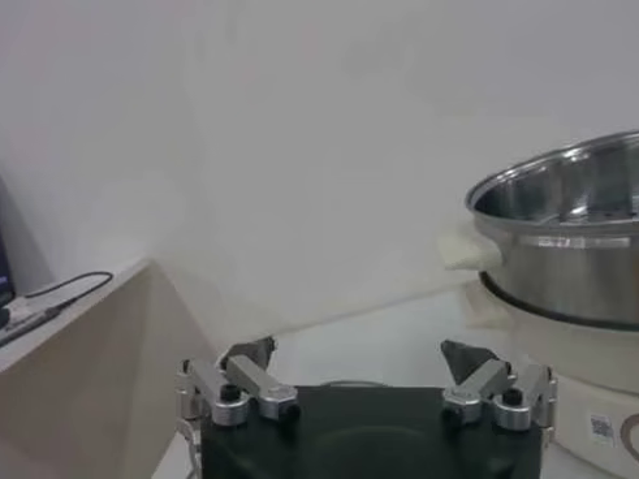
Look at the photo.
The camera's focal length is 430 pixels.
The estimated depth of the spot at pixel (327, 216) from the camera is seventy-three centimetres.
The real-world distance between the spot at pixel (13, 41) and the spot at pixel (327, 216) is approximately fifty-nine centimetres.
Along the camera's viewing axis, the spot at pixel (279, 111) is seventy centimetres out.
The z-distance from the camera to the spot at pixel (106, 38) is seventy-one centimetres.
